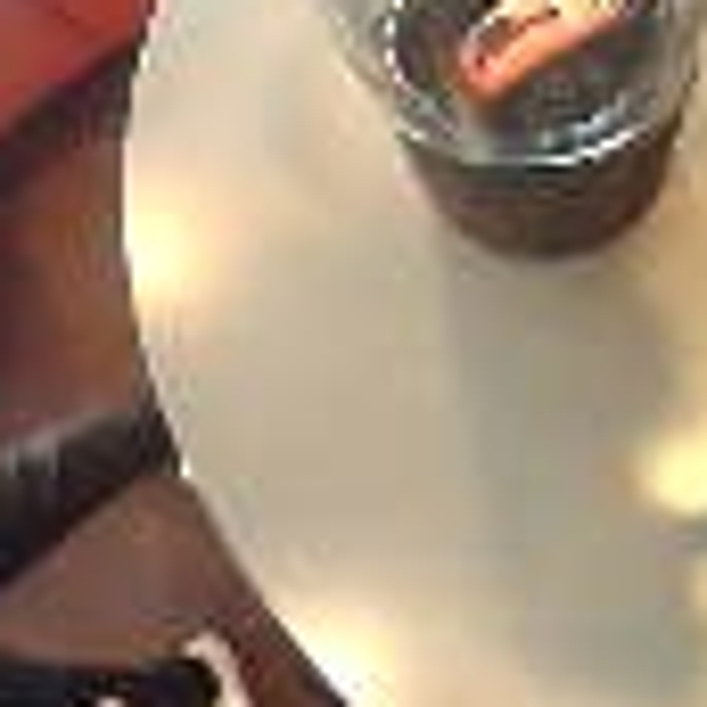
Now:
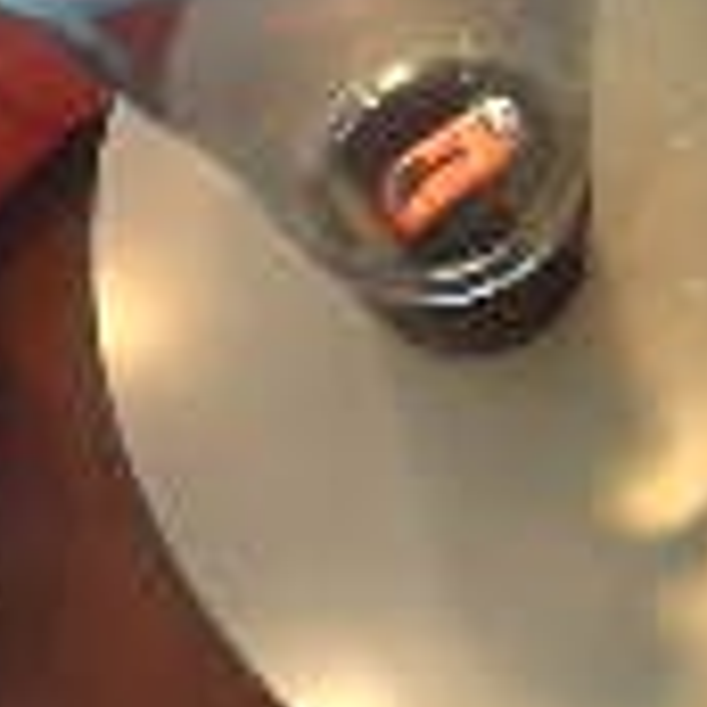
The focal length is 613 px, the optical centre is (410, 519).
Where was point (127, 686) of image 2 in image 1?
[116, 615]
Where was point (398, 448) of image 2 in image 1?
[437, 368]
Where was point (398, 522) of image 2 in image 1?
[429, 448]
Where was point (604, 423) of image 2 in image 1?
[664, 365]
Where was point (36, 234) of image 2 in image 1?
[67, 153]
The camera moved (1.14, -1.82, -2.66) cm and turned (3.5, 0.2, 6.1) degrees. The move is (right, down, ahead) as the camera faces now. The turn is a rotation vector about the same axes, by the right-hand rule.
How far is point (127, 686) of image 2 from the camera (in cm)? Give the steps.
In image 1: (116, 615)
Lens distortion: too large to triangulate
Depth: about 132.2 cm
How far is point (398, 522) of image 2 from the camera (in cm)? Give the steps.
In image 1: (429, 448)
Lens distortion: small
Without the rotation = (429, 448) rotated by (-3.5, -0.2, -6.1) degrees = (421, 484)
Shift in y = 484 - 522 = -38 px
Pixels from centre = 484 - 519 = -35 px
Depth = (focal length * move down - pixels from centre * move ahead) / shift = (613 * (-1.82) - (-35) * (-2.66)) / (-38) = (-1115.66 - 93.1) / (-38) = -1208.76 / (-38) = 31.8 cm
